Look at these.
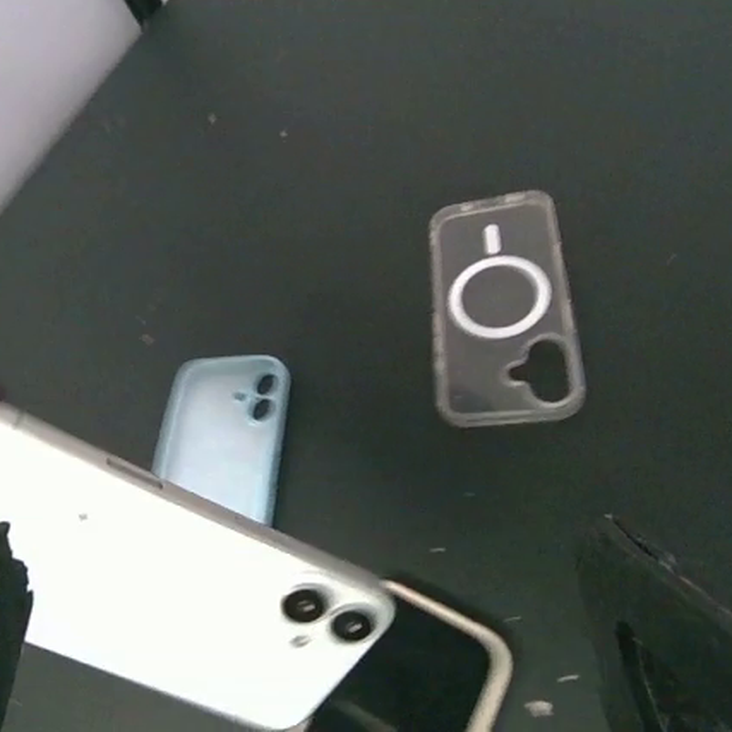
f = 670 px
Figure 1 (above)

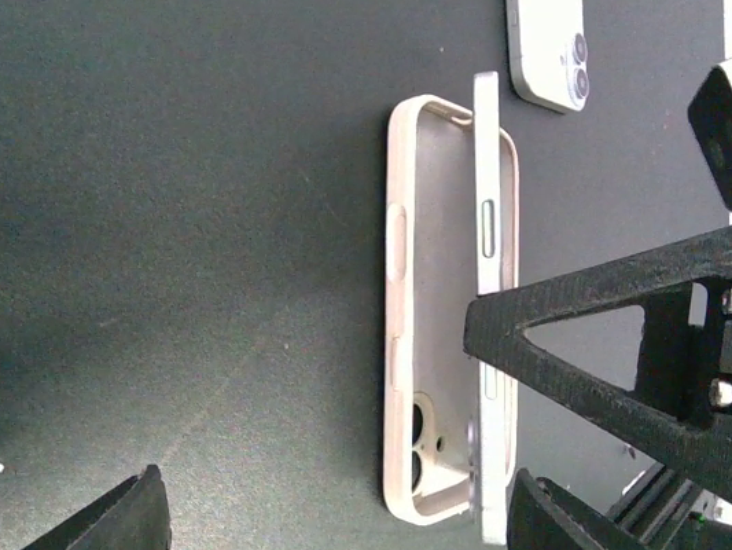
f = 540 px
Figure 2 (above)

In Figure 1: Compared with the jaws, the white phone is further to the left in the image.
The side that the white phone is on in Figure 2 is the right.
